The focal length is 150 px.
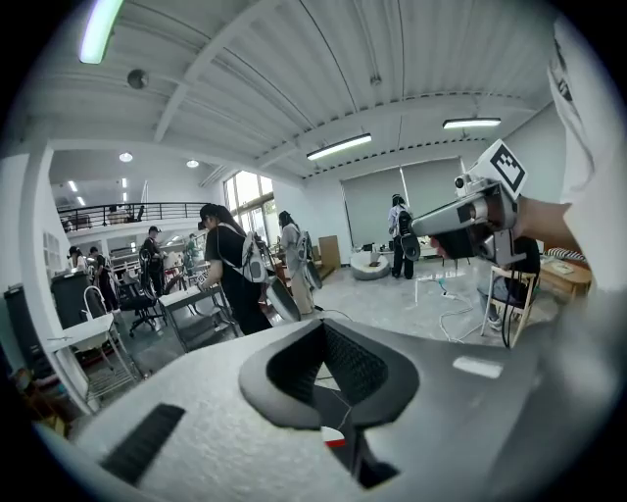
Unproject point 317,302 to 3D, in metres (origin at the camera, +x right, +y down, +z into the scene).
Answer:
(0.003, 0.939, 2.516)

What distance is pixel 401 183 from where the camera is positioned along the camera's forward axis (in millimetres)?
3583

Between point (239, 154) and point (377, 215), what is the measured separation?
3673 millimetres

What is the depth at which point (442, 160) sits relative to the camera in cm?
296.6

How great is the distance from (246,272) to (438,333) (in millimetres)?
1884

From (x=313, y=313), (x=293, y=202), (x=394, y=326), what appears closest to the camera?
(x=394, y=326)

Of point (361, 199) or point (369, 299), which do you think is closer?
point (369, 299)

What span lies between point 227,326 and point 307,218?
3.695 meters

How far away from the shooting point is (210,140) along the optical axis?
169.8 cm

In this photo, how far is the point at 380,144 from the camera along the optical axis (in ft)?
9.247

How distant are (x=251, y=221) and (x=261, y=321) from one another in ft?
17.914

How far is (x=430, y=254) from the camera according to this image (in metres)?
3.404

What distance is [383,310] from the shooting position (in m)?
1.856

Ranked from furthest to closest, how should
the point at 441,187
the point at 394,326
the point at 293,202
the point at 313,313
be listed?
the point at 293,202 → the point at 441,187 → the point at 313,313 → the point at 394,326

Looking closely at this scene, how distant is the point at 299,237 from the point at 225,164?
1896 millimetres

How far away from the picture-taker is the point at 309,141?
2187mm

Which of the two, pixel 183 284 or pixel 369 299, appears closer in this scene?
pixel 183 284

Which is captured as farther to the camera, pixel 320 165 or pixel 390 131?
pixel 320 165

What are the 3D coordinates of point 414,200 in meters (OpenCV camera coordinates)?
(2.657, -1.334, 3.529)

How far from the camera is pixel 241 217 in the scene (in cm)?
588.7

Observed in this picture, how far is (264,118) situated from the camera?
161.0 cm

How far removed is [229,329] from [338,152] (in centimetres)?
400.8

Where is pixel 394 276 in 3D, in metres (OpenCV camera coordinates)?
(1.616, 0.589, 2.900)
